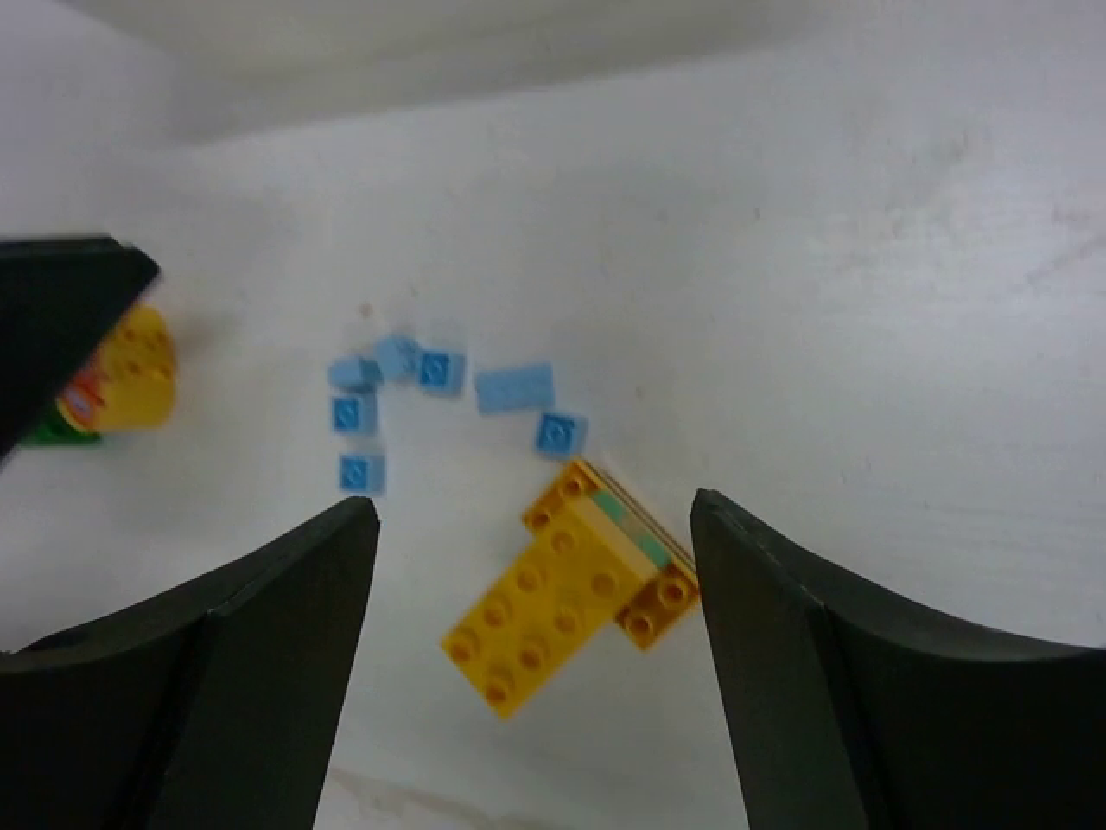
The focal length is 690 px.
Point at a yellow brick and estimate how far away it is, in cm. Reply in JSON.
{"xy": [581, 569], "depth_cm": 19.5}
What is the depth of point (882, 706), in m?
0.064
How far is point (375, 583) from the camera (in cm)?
28.8
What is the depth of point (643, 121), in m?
0.247
